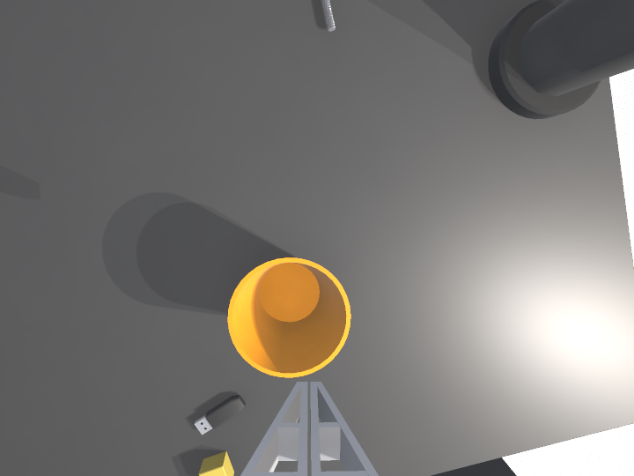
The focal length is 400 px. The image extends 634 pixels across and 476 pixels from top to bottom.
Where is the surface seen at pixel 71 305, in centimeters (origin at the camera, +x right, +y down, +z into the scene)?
(-20.1, 5.5, 32.8)

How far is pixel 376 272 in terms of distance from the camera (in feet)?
1.13

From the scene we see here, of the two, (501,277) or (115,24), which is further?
(501,277)

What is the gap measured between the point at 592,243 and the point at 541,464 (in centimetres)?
117.4

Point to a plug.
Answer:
[220,413]

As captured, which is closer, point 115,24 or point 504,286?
point 115,24

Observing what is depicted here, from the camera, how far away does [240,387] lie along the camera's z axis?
345 millimetres

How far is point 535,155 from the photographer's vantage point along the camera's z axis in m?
0.34

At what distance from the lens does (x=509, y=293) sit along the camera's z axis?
0.35 m

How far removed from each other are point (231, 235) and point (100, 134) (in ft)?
0.42

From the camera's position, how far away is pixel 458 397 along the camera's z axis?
0.36m

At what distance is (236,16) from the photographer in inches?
12.44

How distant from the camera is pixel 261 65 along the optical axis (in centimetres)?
32.1

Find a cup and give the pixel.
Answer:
(289, 317)

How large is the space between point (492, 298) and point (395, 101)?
7.46 inches

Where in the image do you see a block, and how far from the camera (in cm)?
(217, 465), 33.2 cm

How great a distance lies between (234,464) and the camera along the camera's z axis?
1.153ft

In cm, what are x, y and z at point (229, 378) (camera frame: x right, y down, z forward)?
(-7.5, 12.0, 34.4)

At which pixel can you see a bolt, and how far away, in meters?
[328,15], 0.311 meters

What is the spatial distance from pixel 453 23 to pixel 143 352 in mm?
374

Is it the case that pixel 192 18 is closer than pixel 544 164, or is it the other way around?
pixel 192 18
